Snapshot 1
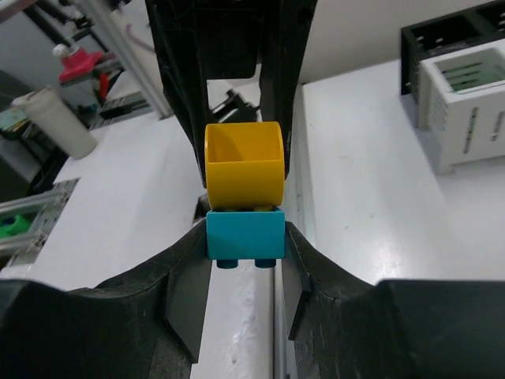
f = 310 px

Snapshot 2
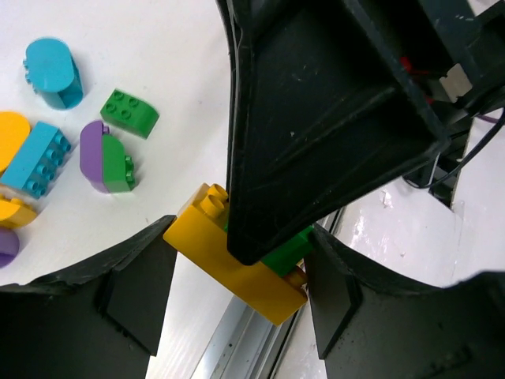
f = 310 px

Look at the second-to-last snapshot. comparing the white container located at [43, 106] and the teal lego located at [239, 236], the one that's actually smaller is the teal lego.
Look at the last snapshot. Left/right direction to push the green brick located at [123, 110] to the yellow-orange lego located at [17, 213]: left.
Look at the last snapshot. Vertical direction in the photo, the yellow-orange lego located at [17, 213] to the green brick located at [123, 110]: up.
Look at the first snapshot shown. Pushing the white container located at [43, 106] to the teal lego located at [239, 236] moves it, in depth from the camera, closer
